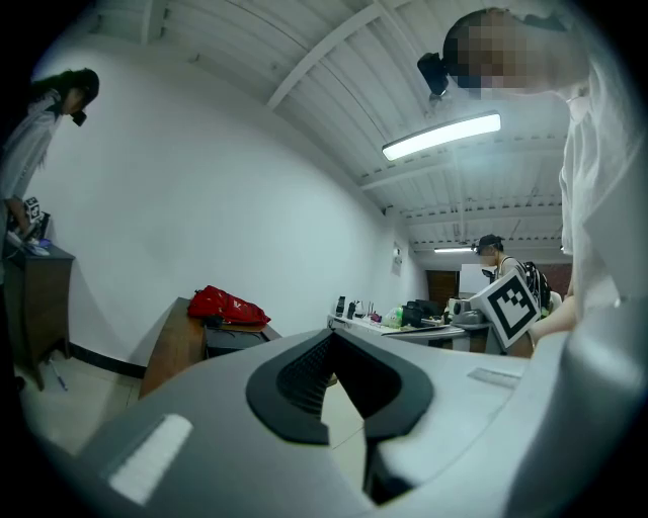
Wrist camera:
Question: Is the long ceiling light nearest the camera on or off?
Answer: On

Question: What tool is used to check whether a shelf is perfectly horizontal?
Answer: A spirit level

Question: camera to point (404, 204) distance pls
(Unit: centimeters)
Answer: Estimated at 271cm.

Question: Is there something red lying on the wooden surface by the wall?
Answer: Yes, there is

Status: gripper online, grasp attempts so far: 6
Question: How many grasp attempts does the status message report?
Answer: 6 attempts

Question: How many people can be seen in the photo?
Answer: Three people

